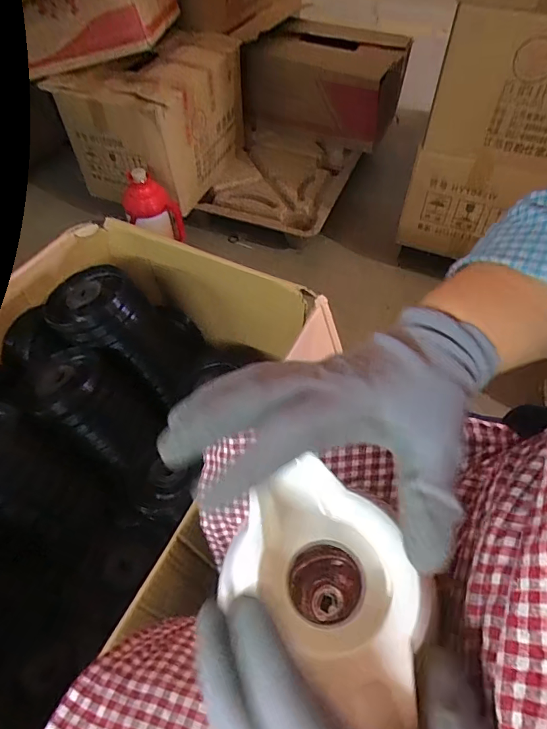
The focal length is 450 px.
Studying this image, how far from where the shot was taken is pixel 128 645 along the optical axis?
343 millimetres

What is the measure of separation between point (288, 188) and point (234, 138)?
31.0 centimetres

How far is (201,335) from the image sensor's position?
0.94 metres

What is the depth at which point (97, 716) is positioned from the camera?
0.29 meters

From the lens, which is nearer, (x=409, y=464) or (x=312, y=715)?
(x=312, y=715)

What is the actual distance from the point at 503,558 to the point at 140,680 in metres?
0.25

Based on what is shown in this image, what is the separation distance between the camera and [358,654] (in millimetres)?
201

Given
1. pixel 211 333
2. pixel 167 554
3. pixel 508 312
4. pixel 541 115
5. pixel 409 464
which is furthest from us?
pixel 541 115

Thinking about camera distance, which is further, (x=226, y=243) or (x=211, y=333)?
(x=226, y=243)

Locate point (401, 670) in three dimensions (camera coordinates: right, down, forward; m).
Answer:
(0.056, 0.133, 0.195)

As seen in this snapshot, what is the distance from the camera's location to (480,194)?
1.54 metres

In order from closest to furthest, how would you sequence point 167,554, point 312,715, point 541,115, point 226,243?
1. point 312,715
2. point 167,554
3. point 541,115
4. point 226,243

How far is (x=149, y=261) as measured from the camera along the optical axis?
822 mm

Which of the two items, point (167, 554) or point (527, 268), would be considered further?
point (167, 554)

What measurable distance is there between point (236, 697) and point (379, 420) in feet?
0.42

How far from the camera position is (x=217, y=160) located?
1832mm

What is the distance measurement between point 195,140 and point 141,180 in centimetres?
32.9

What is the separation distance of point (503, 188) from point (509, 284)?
61.41 inches

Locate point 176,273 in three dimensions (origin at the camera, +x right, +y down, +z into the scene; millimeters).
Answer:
(-177, -167, 821)

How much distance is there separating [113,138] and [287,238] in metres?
0.70

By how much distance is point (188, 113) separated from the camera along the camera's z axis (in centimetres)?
150.3

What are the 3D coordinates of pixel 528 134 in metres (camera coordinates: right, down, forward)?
(0.768, -0.694, 1.349)

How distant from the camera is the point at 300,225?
1748 millimetres
